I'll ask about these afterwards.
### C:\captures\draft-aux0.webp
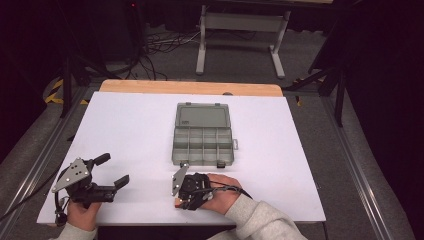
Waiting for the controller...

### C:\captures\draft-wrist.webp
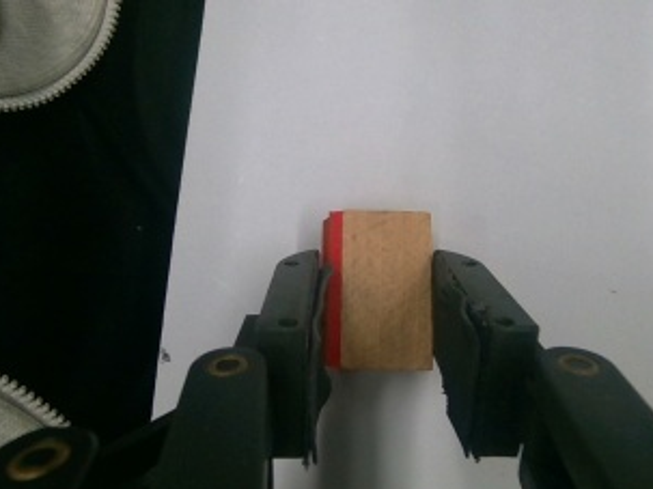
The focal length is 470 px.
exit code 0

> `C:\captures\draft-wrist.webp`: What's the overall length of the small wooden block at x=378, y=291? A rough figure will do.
Around 30 mm.
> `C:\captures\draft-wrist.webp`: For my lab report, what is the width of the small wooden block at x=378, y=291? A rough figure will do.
Around 19 mm.
